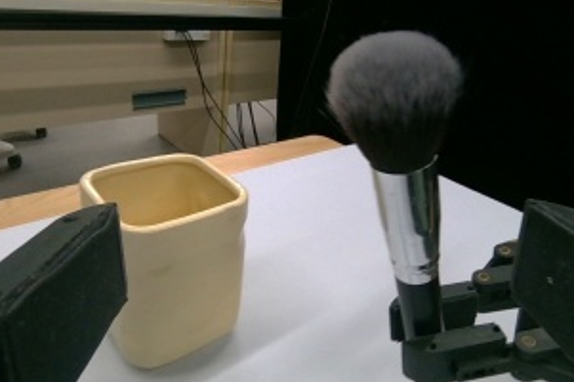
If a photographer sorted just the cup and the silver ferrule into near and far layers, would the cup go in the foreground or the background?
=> The background
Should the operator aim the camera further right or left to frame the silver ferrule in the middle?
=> Right
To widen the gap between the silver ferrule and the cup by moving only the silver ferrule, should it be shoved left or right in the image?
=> Right
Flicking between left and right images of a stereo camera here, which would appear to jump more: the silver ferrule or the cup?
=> The silver ferrule
